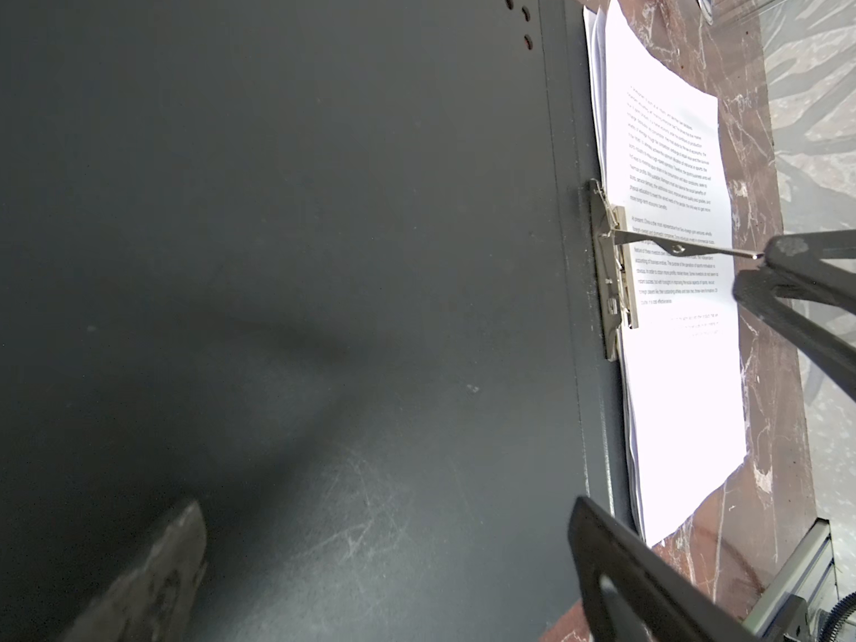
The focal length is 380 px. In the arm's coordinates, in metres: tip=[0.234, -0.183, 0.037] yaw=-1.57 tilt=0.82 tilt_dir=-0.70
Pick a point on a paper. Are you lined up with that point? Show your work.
Paper: pixel (655, 118)
Spot straight below the gripper: (328, 491)
Error right in the picture ≈ 0.271 m
Error up in the picture ≈ 0.209 m
Picture right, in the arm's axes = (cos(yaw), sin(yaw)) = (cos(-1.57), sin(-1.57)) = (0.001, -1.000)
Picture up, in the arm's axes = (-sin(yaw), cos(yaw)) = (1.000, 0.001)
Move = error right × picture right + error up × picture up = 0.271 × (0.001, -1.000) + 0.209 × (1.000, 0.001) = (0.209, -0.271) m
New position = tip + move = (0.234, -0.183) + (0.209, -0.271) = (0.443, -0.454) m
Length of the move = √(0.209² + (-0.271)²) = 0.342 m
Lined up (within 0.02 m)? 0.342 ≥ 0.02, so no
